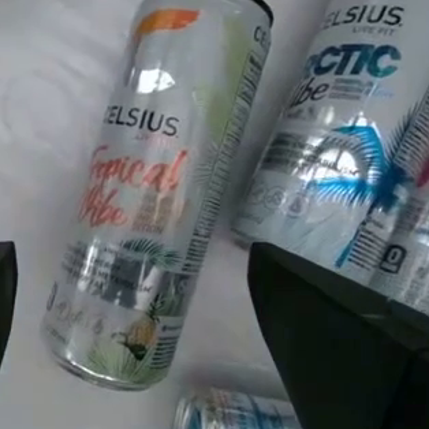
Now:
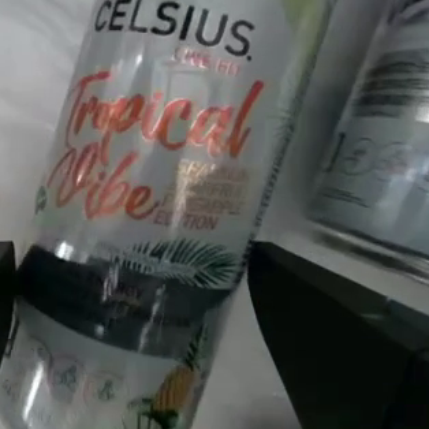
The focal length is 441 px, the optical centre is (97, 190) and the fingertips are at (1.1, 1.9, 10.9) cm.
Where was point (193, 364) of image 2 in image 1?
[154, 317]
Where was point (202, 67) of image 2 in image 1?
[151, 142]
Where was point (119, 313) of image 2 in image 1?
[105, 280]
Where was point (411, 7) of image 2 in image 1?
[294, 107]
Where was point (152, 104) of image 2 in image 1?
[124, 163]
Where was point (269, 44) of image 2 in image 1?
[187, 129]
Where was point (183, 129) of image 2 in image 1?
[140, 176]
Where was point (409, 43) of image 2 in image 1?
[289, 128]
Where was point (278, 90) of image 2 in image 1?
[194, 154]
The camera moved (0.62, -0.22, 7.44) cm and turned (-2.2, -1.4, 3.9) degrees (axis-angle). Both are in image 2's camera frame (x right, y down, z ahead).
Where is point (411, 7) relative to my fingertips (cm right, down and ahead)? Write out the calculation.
Match in image 1: (294, 107)
Lens distortion: small
Without the rotation = (294, 107) rotated by (2.2, 1.4, -3.9) degrees = (302, 74)
Disparity in x = 302 - 411 = -109 px
Pixels from centre = 302 - 97 = 205 px
Depth = (focal length * move right - pixels from centre * move ahead) / disparity = (441 * 0.62 - 205 * 7.44) / (-109) = (273.42 - 1525.2) / (-109) = -1251.78 / (-109) = 11.5 cm
Right of the camera: about 8.3 cm
Down from the camera: about -4.9 cm
Offset = (right, down, depth) - fingertips = (8.3, -4.9, 11.5) - (1.1, 1.9, 10.9) = (7.2, -6.8, 0.6) cm
Would closing now pinch that exact spot? no
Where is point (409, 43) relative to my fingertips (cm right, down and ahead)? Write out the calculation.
Match in image 1: (289, 128)
Lens distortion: small
Without the rotation = (289, 128) rotated by (2.2, 1.4, -3.9) degrees = (298, 96)
Disparity in x = 298 - 409 = -111 px
Pixels from centre = 298 - 97 = 201 px
Depth = (focal length * move right - pixels from centre * move ahead) / disparity = (441 * 0.62 - 201 * 7.44) / (-111) = (273.42 - 1495.44) / (-111) = -1222.02 / (-111) = 11.0 cm
Right of the camera = (x - centre x) * depth / focal length = (409 - 97) * 11.0 / 441 = 7.8 cm
Down from the camera = (y - centre y) * depth / focal length = (43 - 190) * 11.0 / 441 = -3.7 cm
Offset = (right, down, depth) - fingertips = (7.8, -3.7, 11.0) - (1.1, 1.9, 10.9) = (6.7, -5.6, 0.1) cm
Would closing now pinch that exact spot? no
